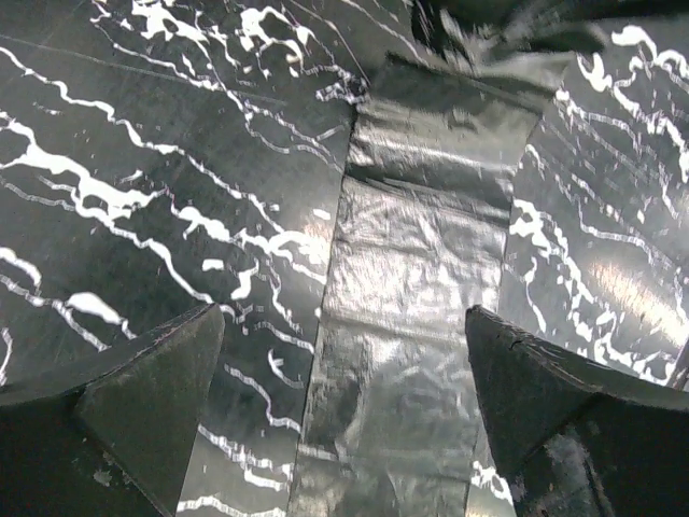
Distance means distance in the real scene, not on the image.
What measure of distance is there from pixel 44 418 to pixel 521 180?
0.954ft

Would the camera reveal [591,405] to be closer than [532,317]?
Yes

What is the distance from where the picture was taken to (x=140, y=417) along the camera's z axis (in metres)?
0.093

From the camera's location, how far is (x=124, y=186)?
8.85 inches

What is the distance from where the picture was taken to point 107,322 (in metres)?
0.222

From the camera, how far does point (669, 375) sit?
0.319 m

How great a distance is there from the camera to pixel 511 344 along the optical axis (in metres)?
0.108

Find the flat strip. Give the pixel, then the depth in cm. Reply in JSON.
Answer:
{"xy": [420, 269], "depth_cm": 26.7}

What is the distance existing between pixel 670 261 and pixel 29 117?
17.06 inches

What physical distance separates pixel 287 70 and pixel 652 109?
279 millimetres

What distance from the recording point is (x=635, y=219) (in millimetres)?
313

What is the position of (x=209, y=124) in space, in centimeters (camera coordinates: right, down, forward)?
(-7.7, -7.8, 23.6)

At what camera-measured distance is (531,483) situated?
3.77 inches

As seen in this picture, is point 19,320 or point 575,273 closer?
point 19,320

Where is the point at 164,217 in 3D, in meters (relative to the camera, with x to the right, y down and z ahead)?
(-0.100, -0.025, 0.230)

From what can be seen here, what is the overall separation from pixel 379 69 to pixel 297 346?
0.584ft

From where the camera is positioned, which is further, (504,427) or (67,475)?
(504,427)

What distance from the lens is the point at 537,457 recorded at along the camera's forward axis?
0.093 meters
